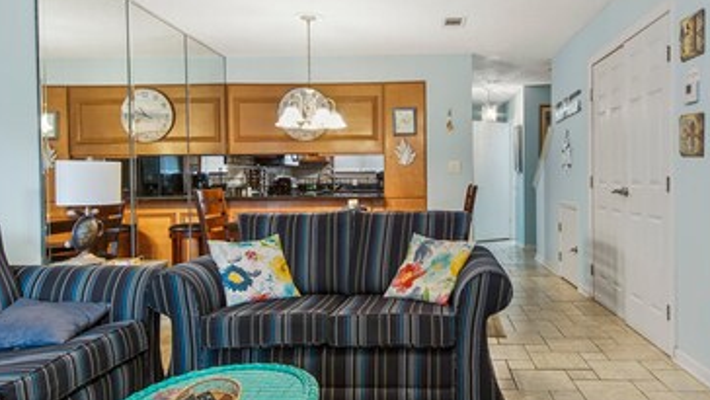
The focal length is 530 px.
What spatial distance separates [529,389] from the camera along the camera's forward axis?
2734 millimetres

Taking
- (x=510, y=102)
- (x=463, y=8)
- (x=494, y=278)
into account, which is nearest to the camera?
(x=494, y=278)

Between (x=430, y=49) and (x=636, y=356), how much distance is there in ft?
12.0

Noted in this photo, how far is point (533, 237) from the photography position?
8054 millimetres

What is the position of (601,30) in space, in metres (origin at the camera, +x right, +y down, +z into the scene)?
(2.07, -1.42, 4.17)

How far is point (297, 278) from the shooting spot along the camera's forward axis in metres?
3.01

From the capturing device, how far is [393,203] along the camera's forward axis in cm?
588

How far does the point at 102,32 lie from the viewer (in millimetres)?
4135

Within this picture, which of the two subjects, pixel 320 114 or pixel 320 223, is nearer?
pixel 320 223

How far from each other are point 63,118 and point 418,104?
3404 mm

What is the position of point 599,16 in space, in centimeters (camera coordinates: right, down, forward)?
(207, -155, 421)

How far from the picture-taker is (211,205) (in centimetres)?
451

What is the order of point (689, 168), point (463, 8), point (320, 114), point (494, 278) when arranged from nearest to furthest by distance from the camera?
point (494, 278) → point (689, 168) → point (463, 8) → point (320, 114)

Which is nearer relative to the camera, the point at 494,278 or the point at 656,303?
the point at 494,278

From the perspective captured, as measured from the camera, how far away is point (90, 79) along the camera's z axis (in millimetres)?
4035

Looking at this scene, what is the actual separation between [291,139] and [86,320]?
12.5 feet

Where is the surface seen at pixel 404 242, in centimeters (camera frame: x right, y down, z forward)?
(30, 24, 298)

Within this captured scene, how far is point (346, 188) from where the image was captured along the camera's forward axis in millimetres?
6183

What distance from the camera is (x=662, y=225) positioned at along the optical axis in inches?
122

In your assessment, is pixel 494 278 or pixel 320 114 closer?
pixel 494 278

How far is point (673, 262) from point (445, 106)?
3243 mm

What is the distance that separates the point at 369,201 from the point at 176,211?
1941 mm

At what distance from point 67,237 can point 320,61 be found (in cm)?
336
